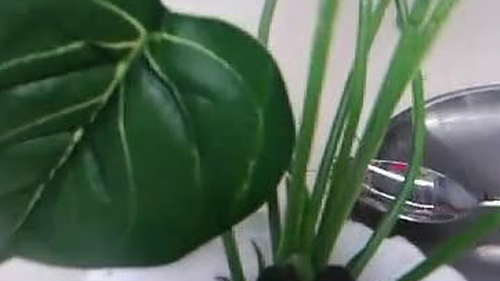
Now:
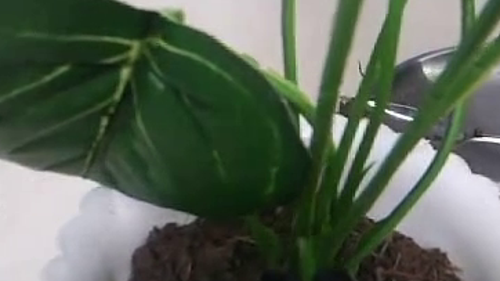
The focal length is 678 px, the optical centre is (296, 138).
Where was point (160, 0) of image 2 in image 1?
hidden
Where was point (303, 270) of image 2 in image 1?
on the gripper
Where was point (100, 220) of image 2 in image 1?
out of view
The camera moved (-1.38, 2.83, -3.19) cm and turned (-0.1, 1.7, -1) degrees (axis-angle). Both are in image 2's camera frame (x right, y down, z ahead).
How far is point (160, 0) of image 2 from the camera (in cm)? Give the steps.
In image 1: hidden, so can't triangulate
Estimated depth ≈ 47.4 cm
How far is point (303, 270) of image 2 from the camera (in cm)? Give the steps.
In image 1: it moves with the camera, so can't triangulate
Estimated depth ≈ 11.4 cm
